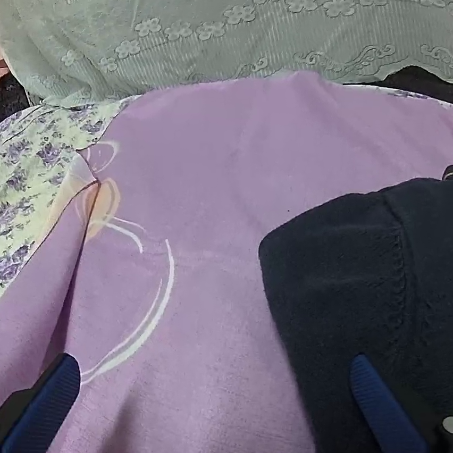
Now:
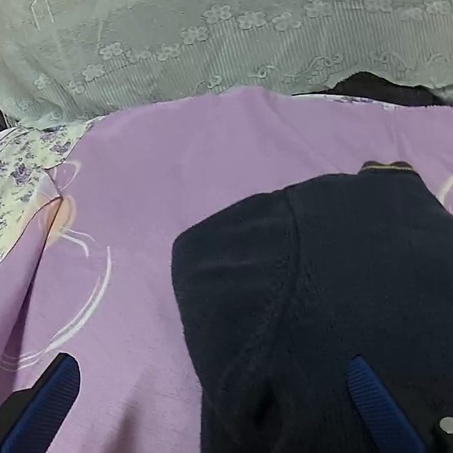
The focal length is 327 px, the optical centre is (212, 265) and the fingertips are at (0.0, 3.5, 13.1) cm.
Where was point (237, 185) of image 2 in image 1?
[306, 177]
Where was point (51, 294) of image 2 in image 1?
[99, 298]
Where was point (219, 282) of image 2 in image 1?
[327, 293]
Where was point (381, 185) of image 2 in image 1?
out of view
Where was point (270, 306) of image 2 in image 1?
[395, 324]
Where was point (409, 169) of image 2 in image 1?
out of view
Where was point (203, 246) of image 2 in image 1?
[300, 250]
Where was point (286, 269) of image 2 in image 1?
[406, 284]
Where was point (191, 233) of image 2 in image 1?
[280, 234]
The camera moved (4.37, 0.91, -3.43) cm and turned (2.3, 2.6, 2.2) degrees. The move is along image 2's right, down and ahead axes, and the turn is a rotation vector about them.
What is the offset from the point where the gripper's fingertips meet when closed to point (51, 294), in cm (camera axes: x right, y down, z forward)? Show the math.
In image 1: (99, 298)
Lens distortion: too large to triangulate
Estimated depth ≈ 22.7 cm
Right of the camera ≈ -12.3 cm
Down from the camera ≈ 2.2 cm
Offset = (right, down, depth) - fingertips = (-12.3, 2.2, 22.7) - (0.0, 3.5, 13.1) = (-12.3, -1.3, 9.6) cm
Between the fingers? no
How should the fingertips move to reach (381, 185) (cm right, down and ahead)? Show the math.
In image 1: out of view, so can't triangulate
Estimated depth ≈ 19.9 cm
Right of the camera ≈ 11.6 cm
Down from the camera ≈ -5.5 cm
Offset = (right, down, depth) - fingertips = (11.6, -5.5, 19.9) - (0.0, 3.5, 13.1) = (11.6, -9.0, 6.8) cm
Between the fingers? no
